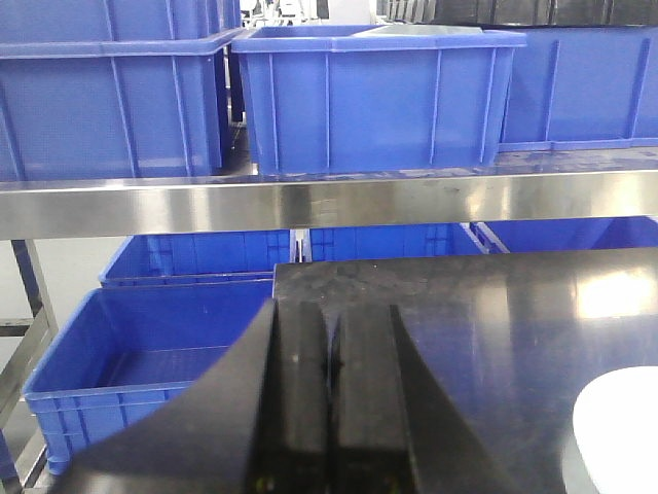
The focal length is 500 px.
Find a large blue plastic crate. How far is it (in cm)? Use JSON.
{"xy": [99, 108], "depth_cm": 59.9}
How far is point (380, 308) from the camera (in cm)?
11.1
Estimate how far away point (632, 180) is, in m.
0.605
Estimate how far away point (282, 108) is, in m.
0.626
